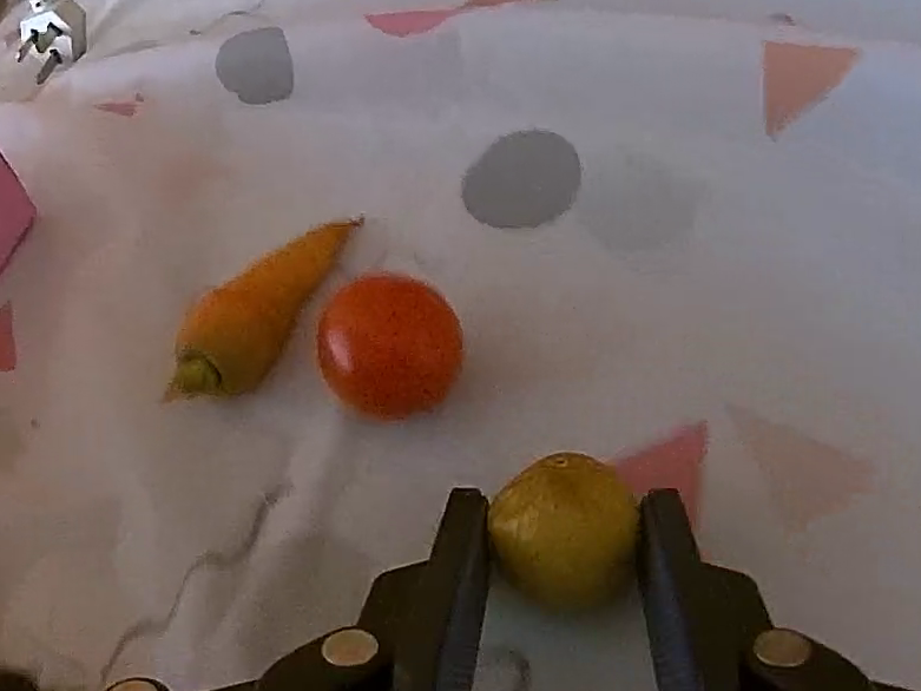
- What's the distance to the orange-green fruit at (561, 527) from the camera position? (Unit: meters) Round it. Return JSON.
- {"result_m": 0.11}
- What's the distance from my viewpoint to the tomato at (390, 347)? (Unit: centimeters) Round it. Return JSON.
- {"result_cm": 13}
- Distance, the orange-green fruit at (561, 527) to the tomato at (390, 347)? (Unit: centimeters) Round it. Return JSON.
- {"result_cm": 5}
